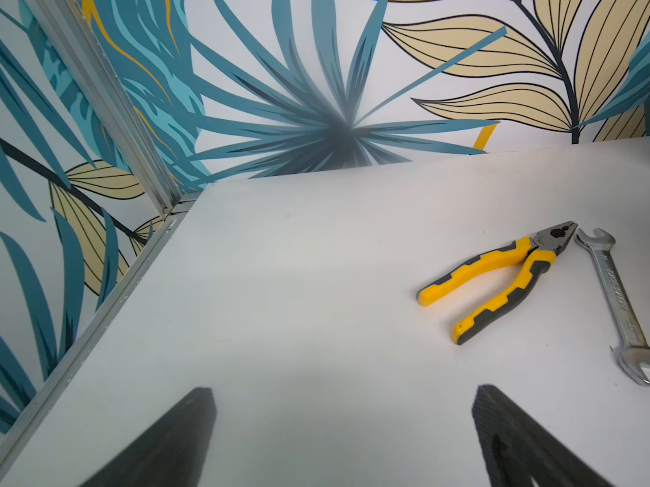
How far to go forward till I'm level with the steel wrench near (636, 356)? I need it in metres. Digits only. 0.068
How far do I shift left or right to line up with the steel wrench? I need it in metres. right 0.197
